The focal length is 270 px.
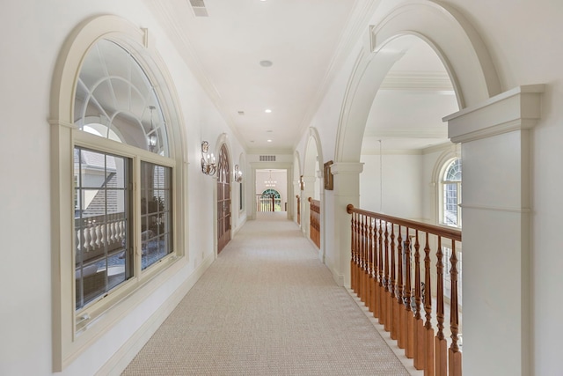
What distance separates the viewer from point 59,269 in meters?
1.34

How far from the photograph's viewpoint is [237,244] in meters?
6.08

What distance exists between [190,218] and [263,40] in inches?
88.9

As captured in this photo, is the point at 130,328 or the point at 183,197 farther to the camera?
the point at 183,197

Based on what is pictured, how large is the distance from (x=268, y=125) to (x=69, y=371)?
20.3ft

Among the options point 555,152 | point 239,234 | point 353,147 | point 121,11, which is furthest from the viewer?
point 239,234

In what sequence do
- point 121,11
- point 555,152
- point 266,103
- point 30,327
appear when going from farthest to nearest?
1. point 266,103
2. point 121,11
3. point 30,327
4. point 555,152

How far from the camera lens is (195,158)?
368 centimetres

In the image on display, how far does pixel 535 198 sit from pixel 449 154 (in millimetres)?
9756

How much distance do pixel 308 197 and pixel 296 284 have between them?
12.2ft

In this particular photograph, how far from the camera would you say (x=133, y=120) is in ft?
7.72

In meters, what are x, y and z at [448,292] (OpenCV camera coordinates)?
(4.29, 2.69, 6.93)

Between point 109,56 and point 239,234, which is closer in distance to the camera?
point 109,56

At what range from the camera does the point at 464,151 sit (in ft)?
4.09

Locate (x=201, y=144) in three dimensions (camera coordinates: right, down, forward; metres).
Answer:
(-1.18, -0.63, 3.96)

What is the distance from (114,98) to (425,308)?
2707 mm

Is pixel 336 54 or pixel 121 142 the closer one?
pixel 121 142

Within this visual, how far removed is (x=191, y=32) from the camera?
2.85 metres

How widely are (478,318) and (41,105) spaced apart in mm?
2210

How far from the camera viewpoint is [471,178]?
3.89ft

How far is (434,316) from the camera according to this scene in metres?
3.85

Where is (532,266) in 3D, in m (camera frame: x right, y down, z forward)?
(0.89, 0.28, 0.96)

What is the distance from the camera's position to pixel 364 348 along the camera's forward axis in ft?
6.98
